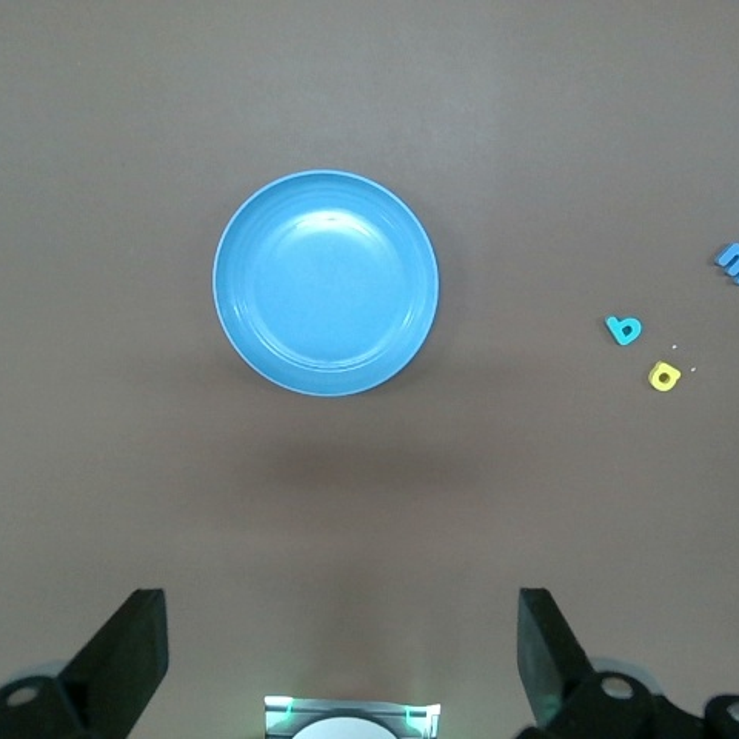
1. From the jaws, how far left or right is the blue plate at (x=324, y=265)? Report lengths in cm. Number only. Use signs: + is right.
-4.3
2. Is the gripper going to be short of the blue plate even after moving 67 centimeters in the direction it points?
No.
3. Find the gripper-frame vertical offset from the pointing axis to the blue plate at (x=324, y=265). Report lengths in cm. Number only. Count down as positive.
-12.9
